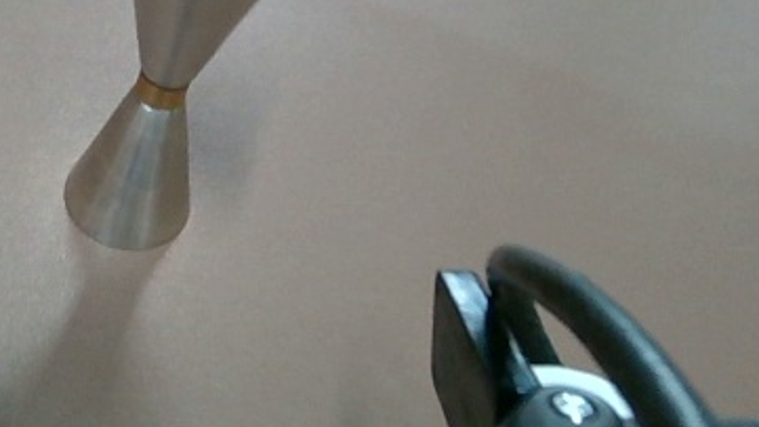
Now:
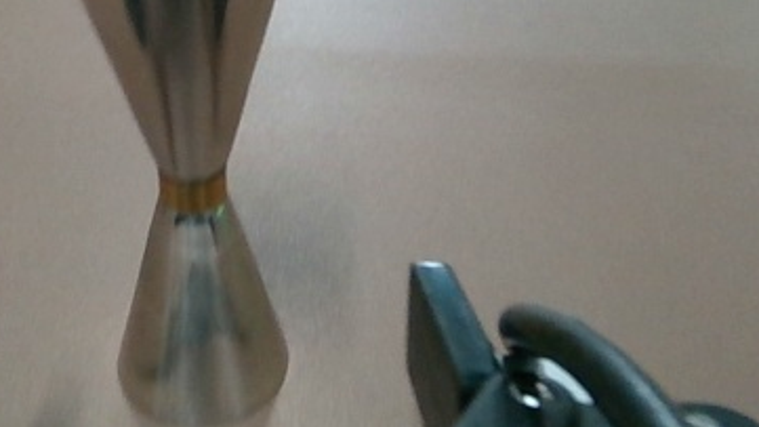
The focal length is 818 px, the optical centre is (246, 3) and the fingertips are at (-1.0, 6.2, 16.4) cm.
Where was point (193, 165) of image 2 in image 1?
[170, 78]
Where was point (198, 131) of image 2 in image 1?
[181, 60]
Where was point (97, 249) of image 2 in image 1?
[64, 89]
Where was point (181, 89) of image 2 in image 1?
[180, 34]
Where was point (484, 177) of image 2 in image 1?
[375, 121]
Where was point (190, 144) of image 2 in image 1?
[173, 65]
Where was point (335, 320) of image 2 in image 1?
[229, 198]
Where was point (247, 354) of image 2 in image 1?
[162, 208]
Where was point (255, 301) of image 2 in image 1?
[178, 175]
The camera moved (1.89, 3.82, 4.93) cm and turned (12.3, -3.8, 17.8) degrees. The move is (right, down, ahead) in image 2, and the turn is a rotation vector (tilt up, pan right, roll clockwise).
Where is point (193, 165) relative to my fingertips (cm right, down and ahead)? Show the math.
Match in image 1: (170, 78)
Lens distortion: small
Corrected for the turn = (170, 78) rotated by (-12.3, 3.8, -17.8) degrees = (277, 271)
Parallax in y = 271 - 165 = 106 px
Pixels from centre = 271 - 3 = 268 px
Depth = (focal length · move down - pixels from centre · move ahead) / parallax = (818 · 3.82 - 268 · 4.93) / 106 = (3124.76 - 1321.24) / 106 = 1803.52 / 106 = 17.0 cm
Right of the camera = (x - centre x) · depth / focal length = (193 - 246) · 17.0 / 818 = -1.1 cm
Down from the camera = (y - centre y) · depth / focal length = (165 - 3) · 17.0 / 818 = 3.4 cm
Offset = (right, down, depth) - fingertips = (-1.1, 3.4, 17.0) - (-1.0, 6.2, 16.4) = (-0.1, -2.8, 0.6) cm
Is that point where the fingertips would close? no
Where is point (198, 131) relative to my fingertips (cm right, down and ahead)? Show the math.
Match in image 1: (181, 60)
Lens distortion: small
Corrected for the turn = (181, 60) rotated by (-12.3, 3.8, -17.8) degrees = (282, 248)
Parallax in y = 248 - 131 = 117 px
Pixels from centre = 248 - 3 = 245 px
Depth = (focal length · move down - pixels from centre · move ahead) / parallax = (818 · 3.82 - 245 · 4.93) / 117 = (3124.76 - 1207.85) / 117 = 1916.91 / 117 = 16.4 cm
Right of the camera = (x - centre x) · depth / focal length = (198 - 246) · 16.4 / 818 = -1.0 cm
Down from the camera = (y - centre y) · depth / focal length = (131 - 3) · 16.4 / 818 = 2.6 cm
Offset = (right, down, depth) - fingertips = (-1.0, 2.6, 16.4) - (-1.0, 6.2, 16.4) = (0.0, -3.6, 0.0) cm
Is that point where the fingertips would close? no
